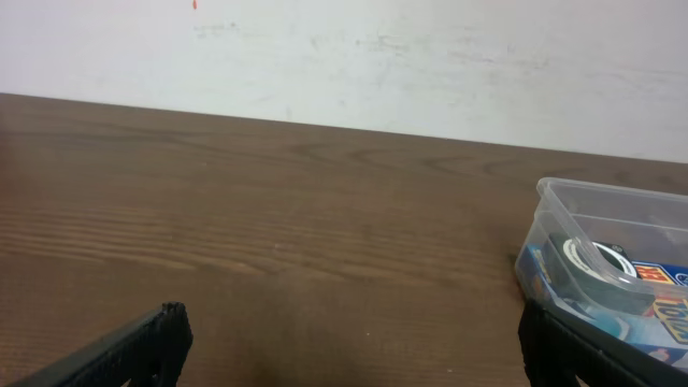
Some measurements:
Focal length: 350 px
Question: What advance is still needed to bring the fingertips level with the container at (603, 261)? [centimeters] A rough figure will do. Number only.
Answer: 12

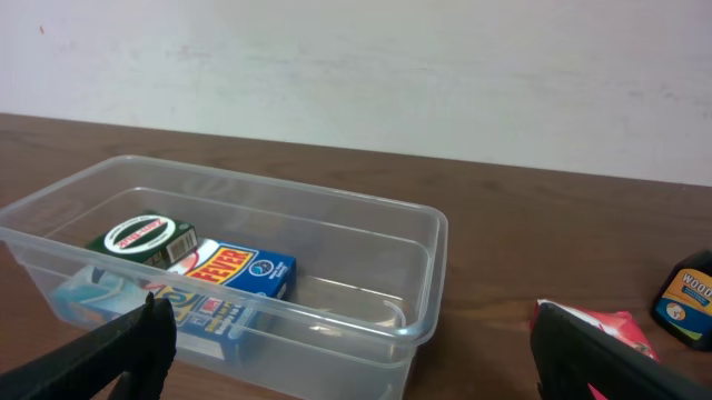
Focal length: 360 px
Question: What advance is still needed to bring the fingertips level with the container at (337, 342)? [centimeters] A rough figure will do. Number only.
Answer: 7

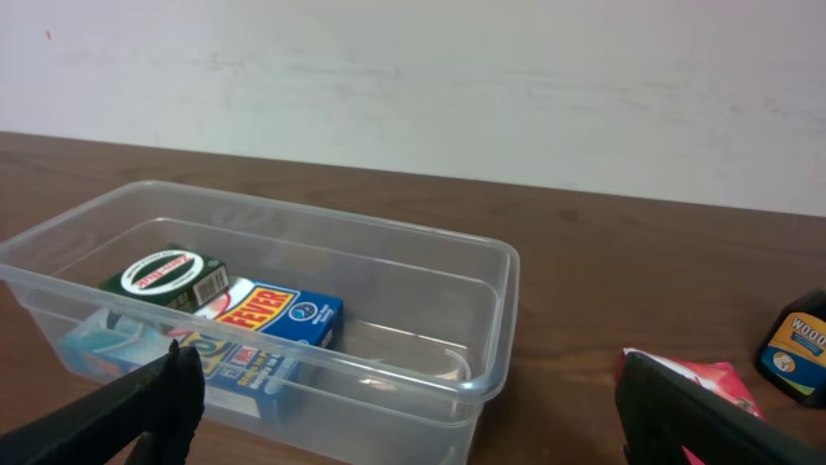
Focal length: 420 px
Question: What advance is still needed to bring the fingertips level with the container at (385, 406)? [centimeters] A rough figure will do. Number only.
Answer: 8

